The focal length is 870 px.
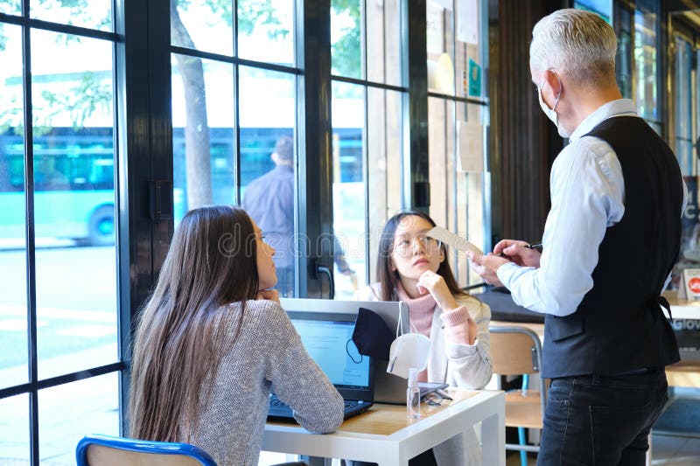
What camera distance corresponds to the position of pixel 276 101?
10.6 ft

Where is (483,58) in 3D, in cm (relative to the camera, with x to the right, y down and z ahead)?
(73, -96, 476)

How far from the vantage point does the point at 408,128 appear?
13.2ft

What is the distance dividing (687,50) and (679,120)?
410mm

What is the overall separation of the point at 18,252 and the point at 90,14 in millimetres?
701

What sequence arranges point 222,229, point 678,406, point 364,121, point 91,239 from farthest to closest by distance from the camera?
point 678,406, point 364,121, point 91,239, point 222,229

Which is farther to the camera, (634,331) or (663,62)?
(663,62)

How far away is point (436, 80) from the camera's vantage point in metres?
4.31

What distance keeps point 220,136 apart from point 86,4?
2.24 feet

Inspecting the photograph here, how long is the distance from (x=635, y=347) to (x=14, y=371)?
150 cm

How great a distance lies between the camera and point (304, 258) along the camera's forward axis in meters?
3.31

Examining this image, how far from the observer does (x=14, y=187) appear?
219cm

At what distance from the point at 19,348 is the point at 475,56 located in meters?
3.17

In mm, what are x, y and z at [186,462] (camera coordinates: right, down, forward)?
(-317, 446, 1693)

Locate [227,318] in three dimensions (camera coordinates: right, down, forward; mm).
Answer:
(-269, 189, 1916)

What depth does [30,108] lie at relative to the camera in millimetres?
2229

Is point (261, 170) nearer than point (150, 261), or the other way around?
point (150, 261)

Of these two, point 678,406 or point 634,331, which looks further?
point 678,406

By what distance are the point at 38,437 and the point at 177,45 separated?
124 cm

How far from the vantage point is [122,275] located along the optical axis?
8.24 ft

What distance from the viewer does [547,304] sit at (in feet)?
5.85

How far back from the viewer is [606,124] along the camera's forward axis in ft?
5.90

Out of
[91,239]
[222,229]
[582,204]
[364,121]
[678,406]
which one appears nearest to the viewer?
[582,204]
